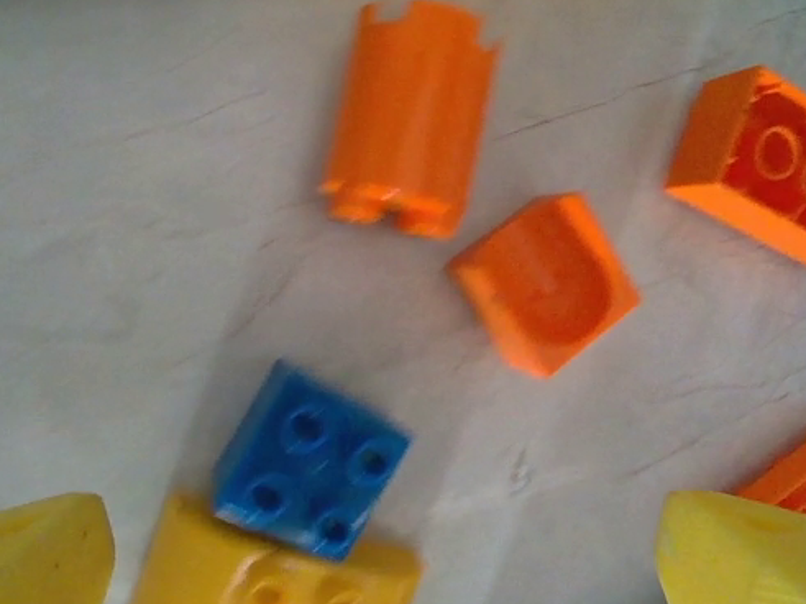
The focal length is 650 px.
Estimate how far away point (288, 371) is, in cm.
13.5
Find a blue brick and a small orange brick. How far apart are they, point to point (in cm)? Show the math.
Blue brick: pixel (309, 462), depth ≈ 13.4 cm
Small orange brick: pixel (545, 281), depth ≈ 15.1 cm
Offset in the image plane ≈ 6.6 cm
Depth offset = 15.1 - 13.4 = 1.7 cm
Straight-line distance = √(offset in the image plane² + depth offset²) = √(6.6² + 1.7²) = 6.8 cm
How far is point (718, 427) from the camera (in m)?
0.185
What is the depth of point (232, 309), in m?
0.147
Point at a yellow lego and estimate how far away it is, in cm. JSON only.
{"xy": [228, 601], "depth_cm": 13.1}
